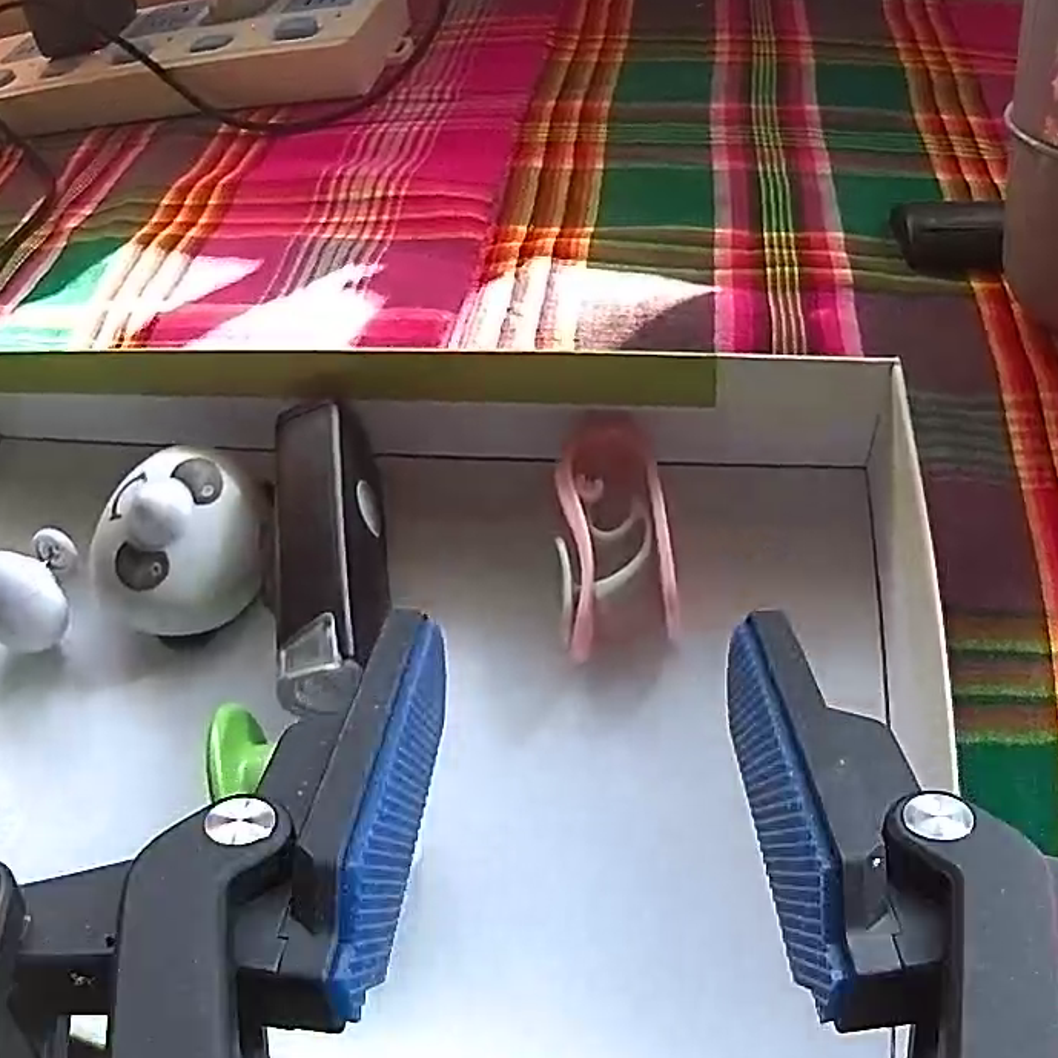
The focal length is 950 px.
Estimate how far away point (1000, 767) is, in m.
0.160
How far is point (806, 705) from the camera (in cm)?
9.6
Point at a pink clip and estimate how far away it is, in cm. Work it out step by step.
Position in the image: (613, 505)
Edge pixels: (558, 542), (668, 528)
Size in pixels = √((668 − 558)² + (542 − 528)²) = 111 px
Physical size ≈ 2.2 cm
Distance from the camera = focal length × physical size ÷ size in pixels = 950 × 2.2 ÷ 111 = 18.8 cm
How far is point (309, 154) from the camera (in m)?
0.328
